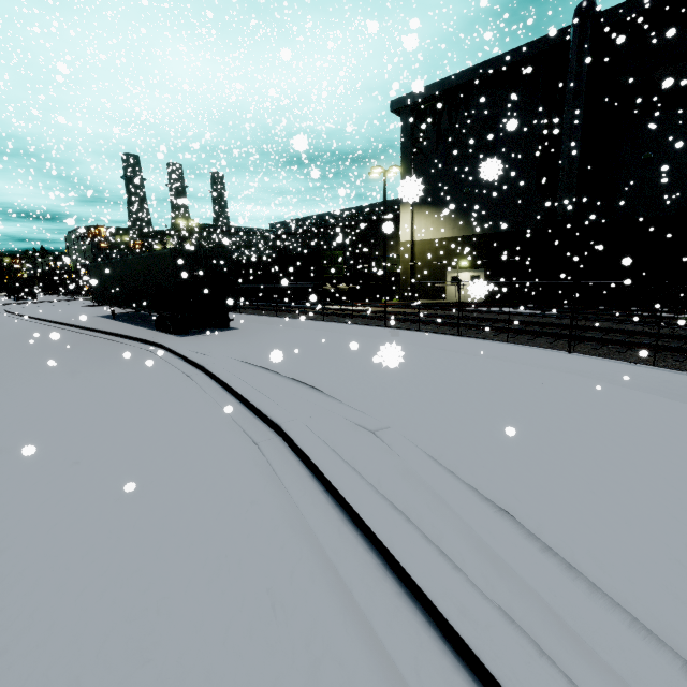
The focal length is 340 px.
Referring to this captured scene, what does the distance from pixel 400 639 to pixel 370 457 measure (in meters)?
2.15

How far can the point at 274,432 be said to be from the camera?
5.83 meters

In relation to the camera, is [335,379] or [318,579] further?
[335,379]

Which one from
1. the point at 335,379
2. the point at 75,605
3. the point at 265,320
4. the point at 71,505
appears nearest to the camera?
the point at 75,605

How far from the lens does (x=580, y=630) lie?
225 centimetres

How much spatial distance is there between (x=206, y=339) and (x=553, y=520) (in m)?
13.1

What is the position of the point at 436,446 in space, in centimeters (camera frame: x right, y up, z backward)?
(128, -141, -474)

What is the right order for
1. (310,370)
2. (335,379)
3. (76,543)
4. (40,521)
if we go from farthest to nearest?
(310,370)
(335,379)
(40,521)
(76,543)

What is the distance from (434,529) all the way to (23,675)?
3.23 metres

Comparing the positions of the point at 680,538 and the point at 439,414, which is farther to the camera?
the point at 439,414

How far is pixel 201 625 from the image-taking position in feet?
8.80

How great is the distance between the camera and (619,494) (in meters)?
3.61

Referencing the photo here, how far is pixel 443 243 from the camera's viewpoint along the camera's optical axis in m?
24.9

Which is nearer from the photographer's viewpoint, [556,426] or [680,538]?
[680,538]

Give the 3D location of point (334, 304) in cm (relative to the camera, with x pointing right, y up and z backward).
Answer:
(-68, 294, -2577)

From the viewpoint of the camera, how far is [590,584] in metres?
2.59

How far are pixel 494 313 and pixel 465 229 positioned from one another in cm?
1030

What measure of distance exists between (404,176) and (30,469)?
2926cm

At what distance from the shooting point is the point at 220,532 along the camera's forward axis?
3633 mm

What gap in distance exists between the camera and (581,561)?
2.81 m

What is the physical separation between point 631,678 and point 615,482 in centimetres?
234

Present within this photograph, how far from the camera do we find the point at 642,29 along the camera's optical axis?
18.1 metres

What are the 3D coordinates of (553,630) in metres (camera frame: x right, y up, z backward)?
(1.41, -1.93, -2.31)
